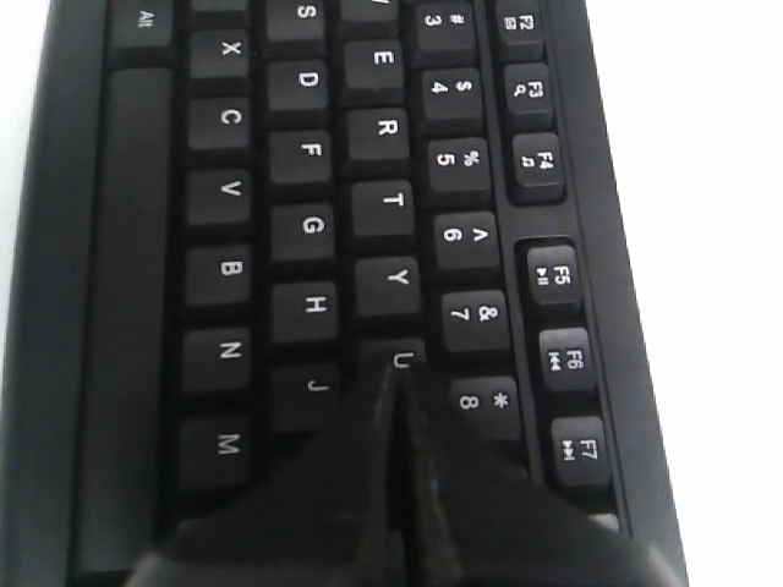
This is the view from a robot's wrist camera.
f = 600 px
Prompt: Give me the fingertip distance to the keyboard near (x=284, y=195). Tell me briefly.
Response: 6.3 cm away.

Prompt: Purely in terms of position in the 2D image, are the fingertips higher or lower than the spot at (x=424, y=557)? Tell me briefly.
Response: In the 2D image, the fingertips appear higher than the spot at (x=424, y=557).

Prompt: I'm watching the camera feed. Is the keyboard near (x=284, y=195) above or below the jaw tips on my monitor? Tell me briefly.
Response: In the image, the keyboard near (x=284, y=195) is above the jaw tips.

